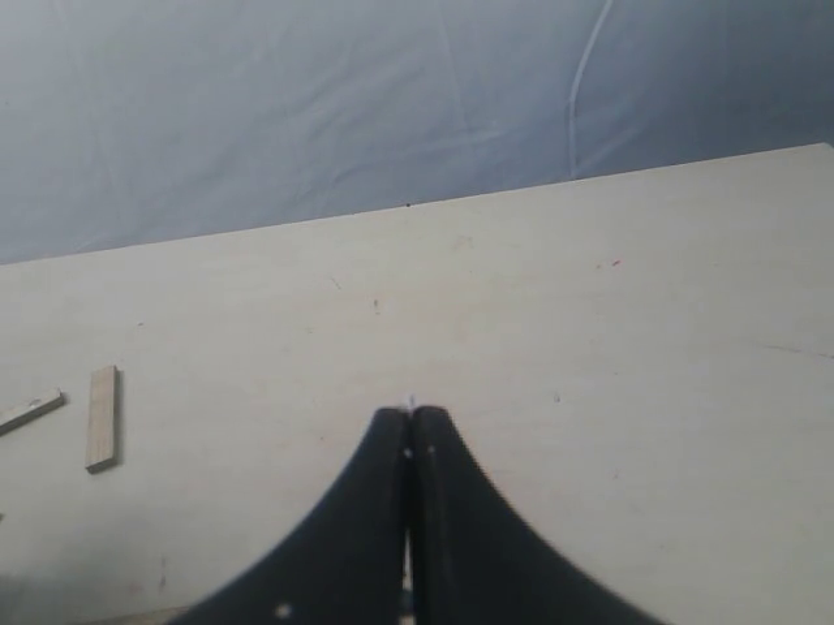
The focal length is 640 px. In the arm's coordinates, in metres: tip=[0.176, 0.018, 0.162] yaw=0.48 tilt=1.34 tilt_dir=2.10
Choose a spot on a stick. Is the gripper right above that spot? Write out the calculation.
Stick: at (103, 417)
Spot straight below the gripper: below the picture
Offset right in the picture ≈ -0.261 m
Offset up in the picture ≈ 0.252 m
Picture right, in the arm's axes = (cos(yaw), sin(yaw)) = (cos(0.48), sin(0.48)) = (0.887, 0.462)
Picture up, in the arm's axes = (-sin(yaw), cos(yaw)) = (-0.462, 0.887)
Move = offset right × picture right + offset up × picture up = -0.261 × (0.887, 0.462) + 0.252 × (-0.462, 0.887) = (-0.348, 0.103) m
Goal = tip + move = (0.176, 0.018) + (-0.348, 0.103) = (-0.172, 0.121) m
Distance to move = √((-0.348)² + 0.103²) = 0.363 m
Lined up (within 0.02 m)? 0.363 ≥ 0.02, so no
